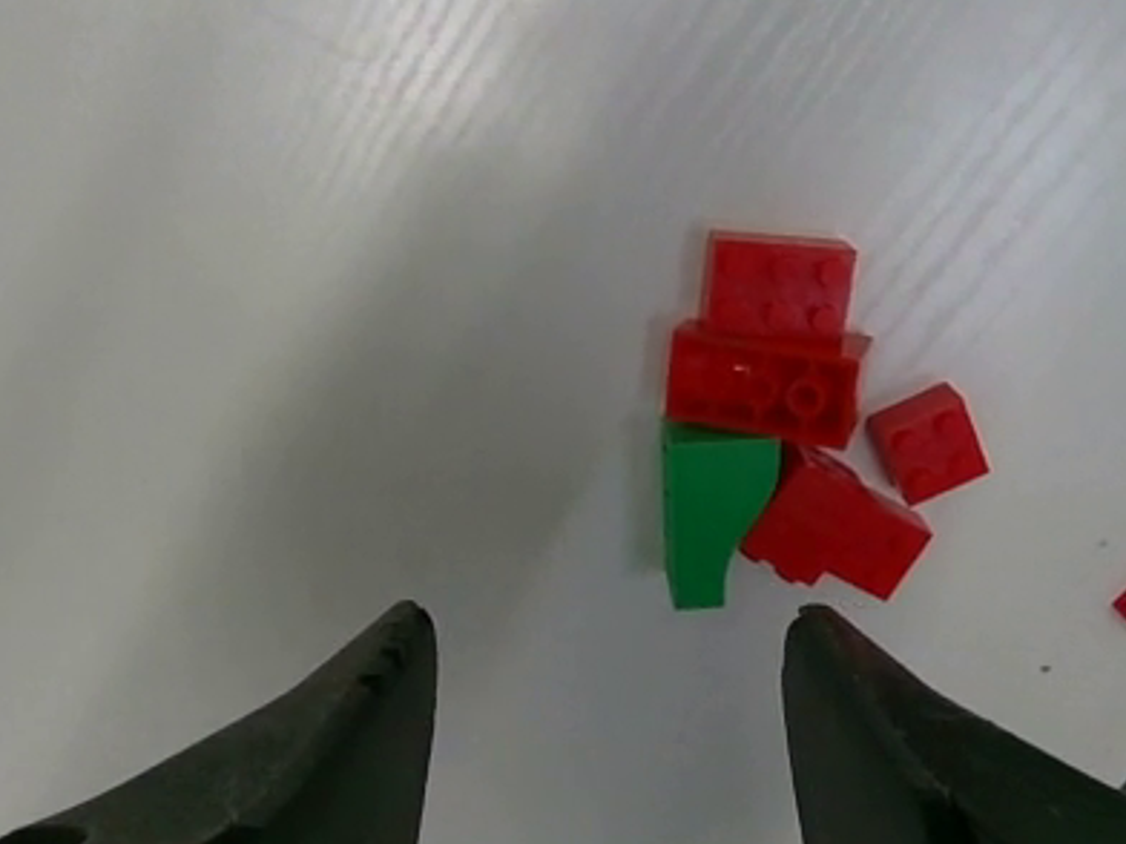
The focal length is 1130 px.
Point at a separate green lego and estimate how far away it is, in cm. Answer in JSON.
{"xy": [719, 475], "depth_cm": 19.2}
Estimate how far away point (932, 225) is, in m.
0.193
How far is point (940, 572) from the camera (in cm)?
21.6
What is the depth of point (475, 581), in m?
0.212
